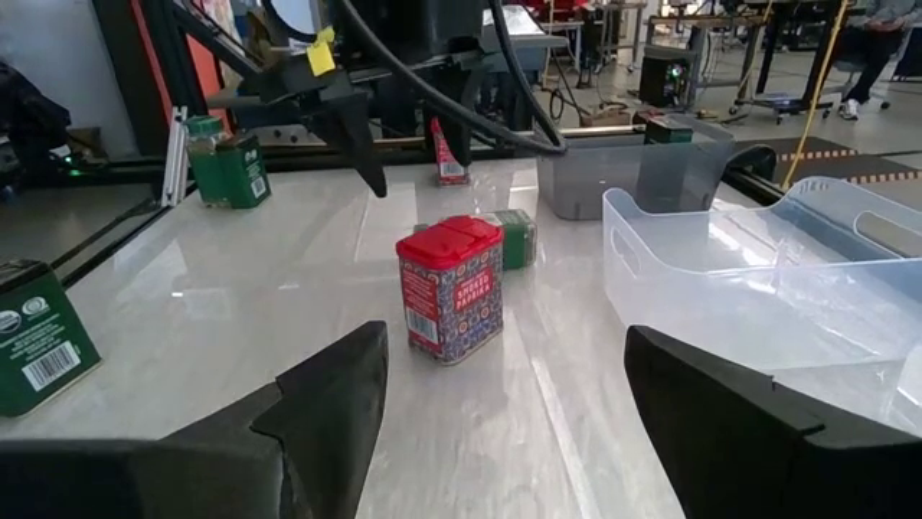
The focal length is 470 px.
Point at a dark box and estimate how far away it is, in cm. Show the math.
Location: (35, 339)
Edge pixels: (50, 267), (50, 397)
Size in the image = 397 - 267 = 130 px
Actual size ~ 8.2 cm
Depth = focal length * actual size / size in the image = 470 * 8.2 / 130 = 29.6 cm
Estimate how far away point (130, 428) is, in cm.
26.2
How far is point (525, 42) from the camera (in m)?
1.023
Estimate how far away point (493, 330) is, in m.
0.331
